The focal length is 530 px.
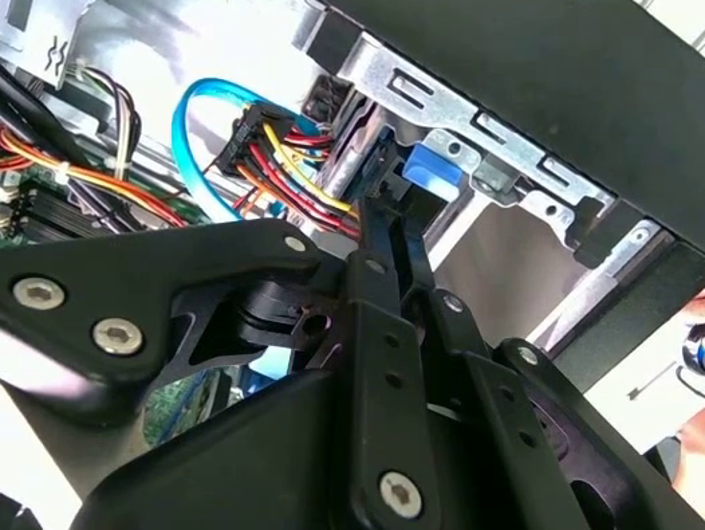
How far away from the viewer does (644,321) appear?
0.522ft

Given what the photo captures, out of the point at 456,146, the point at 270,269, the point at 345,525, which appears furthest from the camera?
the point at 456,146

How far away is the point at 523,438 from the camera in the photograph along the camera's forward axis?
0.086 meters

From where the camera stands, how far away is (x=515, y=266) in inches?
9.20

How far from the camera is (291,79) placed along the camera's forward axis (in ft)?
0.953

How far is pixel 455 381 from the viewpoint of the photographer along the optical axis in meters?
0.102

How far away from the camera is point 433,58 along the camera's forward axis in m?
0.123

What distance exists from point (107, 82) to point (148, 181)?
0.078 metres

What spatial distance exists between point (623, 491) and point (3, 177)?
0.321 meters

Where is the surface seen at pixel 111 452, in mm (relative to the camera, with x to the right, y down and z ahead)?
(-31, 25, 68)

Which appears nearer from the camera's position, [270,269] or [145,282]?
[145,282]

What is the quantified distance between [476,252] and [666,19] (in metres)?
0.159

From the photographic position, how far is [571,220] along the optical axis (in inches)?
6.20

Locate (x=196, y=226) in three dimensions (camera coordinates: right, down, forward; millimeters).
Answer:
(-30, -7, 101)

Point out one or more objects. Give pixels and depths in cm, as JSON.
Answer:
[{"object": "disk", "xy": [430, 173], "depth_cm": 14.8}]

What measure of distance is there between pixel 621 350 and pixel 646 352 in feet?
0.860

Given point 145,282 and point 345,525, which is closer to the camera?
point 345,525

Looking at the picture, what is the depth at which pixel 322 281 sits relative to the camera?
0.376ft
